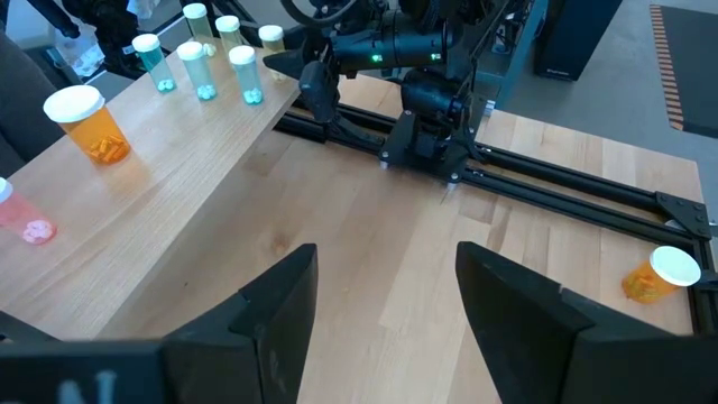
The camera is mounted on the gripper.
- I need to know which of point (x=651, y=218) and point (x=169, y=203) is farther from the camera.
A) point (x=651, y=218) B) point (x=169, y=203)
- A
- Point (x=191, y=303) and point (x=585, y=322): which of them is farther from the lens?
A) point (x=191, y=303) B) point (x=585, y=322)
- A
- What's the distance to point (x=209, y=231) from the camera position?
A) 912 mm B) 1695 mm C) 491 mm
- C
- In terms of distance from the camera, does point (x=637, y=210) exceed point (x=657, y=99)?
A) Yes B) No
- B
